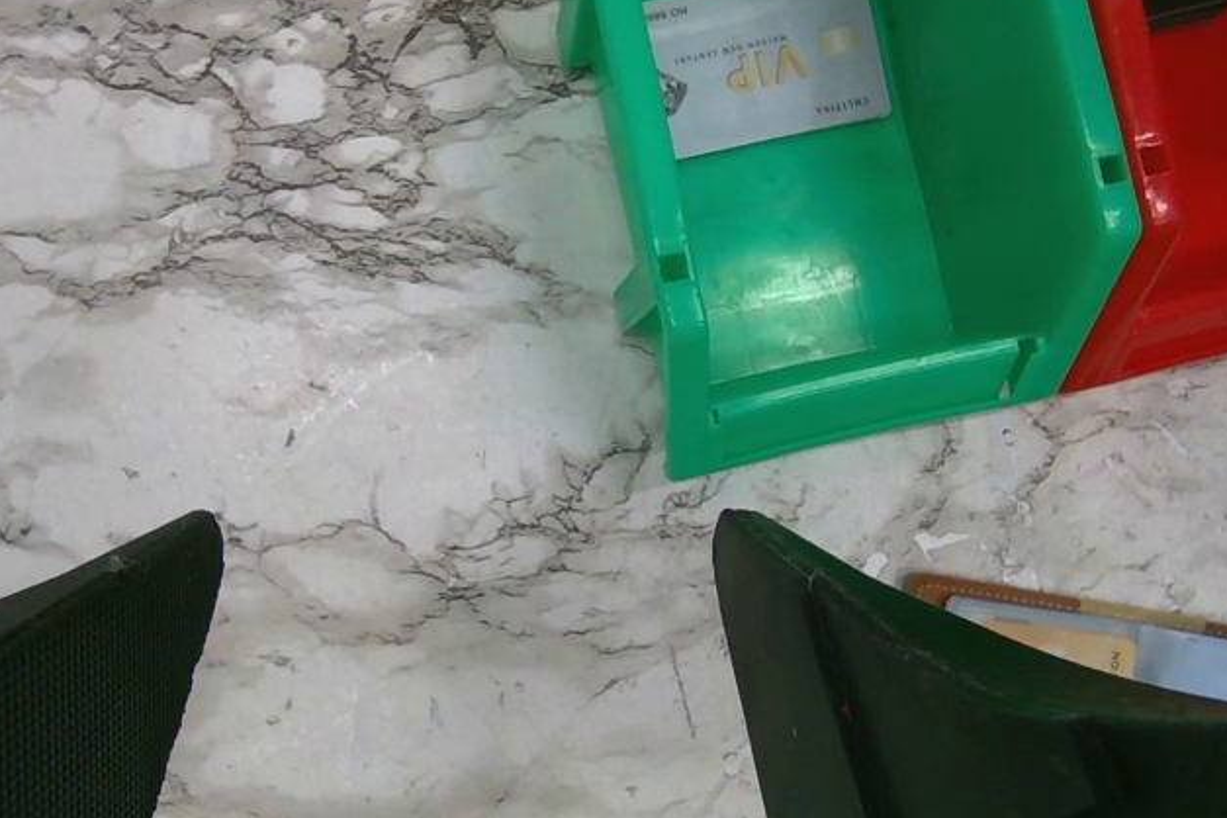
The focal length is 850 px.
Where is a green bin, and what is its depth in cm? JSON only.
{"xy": [883, 251], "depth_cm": 28.2}
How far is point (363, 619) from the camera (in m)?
0.285
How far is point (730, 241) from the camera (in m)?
0.282
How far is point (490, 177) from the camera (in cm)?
28.7
